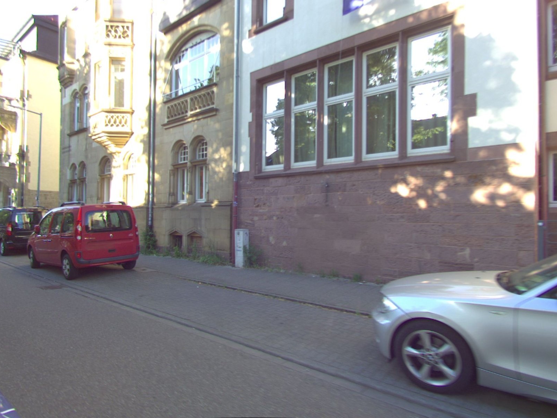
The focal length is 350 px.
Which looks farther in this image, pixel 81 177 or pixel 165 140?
pixel 81 177

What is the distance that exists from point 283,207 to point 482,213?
429 centimetres

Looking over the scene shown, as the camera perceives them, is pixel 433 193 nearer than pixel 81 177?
Yes

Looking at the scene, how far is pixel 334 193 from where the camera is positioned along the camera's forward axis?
315 inches

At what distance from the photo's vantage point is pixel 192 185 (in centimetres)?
1135

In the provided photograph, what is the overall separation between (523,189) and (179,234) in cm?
927

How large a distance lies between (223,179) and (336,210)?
3821 millimetres

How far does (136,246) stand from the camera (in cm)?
904

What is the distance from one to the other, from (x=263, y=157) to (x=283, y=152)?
606 millimetres

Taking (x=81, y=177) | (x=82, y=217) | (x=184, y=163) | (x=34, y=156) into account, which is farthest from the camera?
(x=34, y=156)

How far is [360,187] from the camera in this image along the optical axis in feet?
25.1

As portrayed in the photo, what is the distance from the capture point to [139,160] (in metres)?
12.8

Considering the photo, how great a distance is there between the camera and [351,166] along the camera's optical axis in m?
7.76

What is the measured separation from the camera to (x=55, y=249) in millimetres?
8409

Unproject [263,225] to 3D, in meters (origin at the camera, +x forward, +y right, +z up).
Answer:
(9.26, -0.42, -0.43)

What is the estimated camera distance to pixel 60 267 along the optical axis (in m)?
8.42

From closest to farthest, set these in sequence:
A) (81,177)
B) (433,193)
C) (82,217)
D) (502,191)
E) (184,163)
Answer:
(502,191) < (433,193) < (82,217) < (184,163) < (81,177)

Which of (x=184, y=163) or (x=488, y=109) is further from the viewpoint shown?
(x=184, y=163)

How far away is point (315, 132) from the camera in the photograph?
849cm

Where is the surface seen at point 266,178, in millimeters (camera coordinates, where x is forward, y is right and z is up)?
(9200, -336, 796)

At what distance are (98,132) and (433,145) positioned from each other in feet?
38.4

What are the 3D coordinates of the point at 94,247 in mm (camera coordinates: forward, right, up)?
(8114, -4450, -913)

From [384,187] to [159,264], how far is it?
6.72 metres
